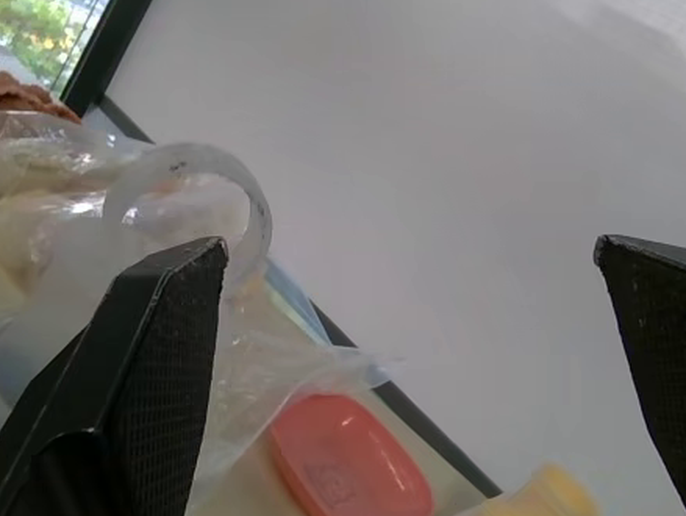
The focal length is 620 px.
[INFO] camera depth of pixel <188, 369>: 3.2 in
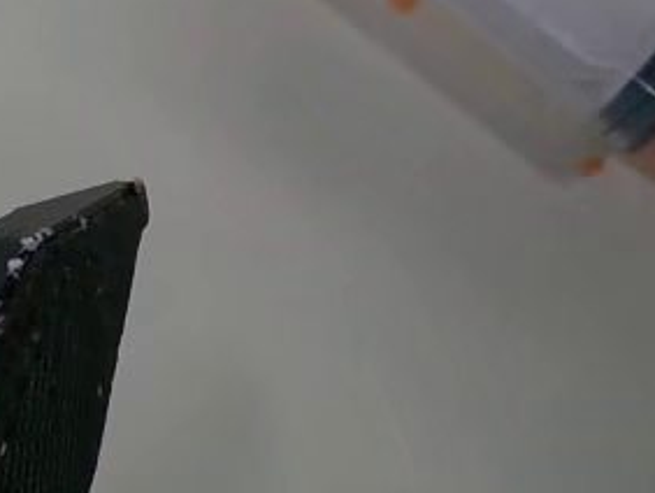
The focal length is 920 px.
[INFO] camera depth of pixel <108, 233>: 3.6 in
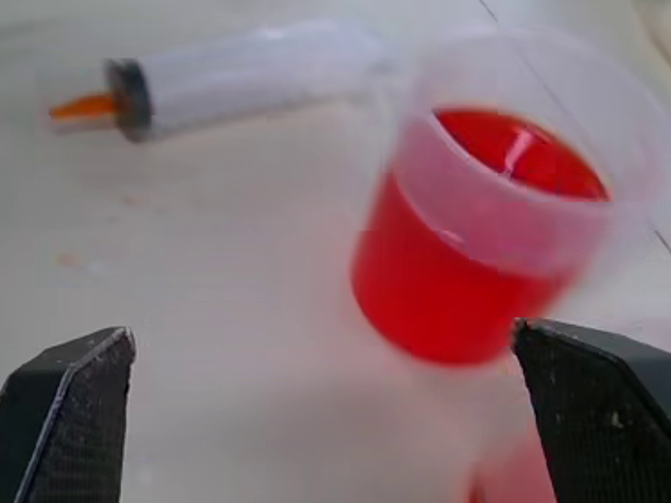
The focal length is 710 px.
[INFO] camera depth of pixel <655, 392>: 2.9 in
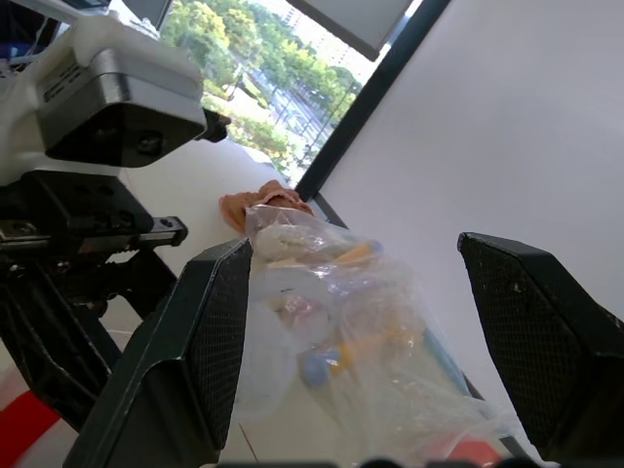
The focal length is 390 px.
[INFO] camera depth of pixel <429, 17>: 31.3 in
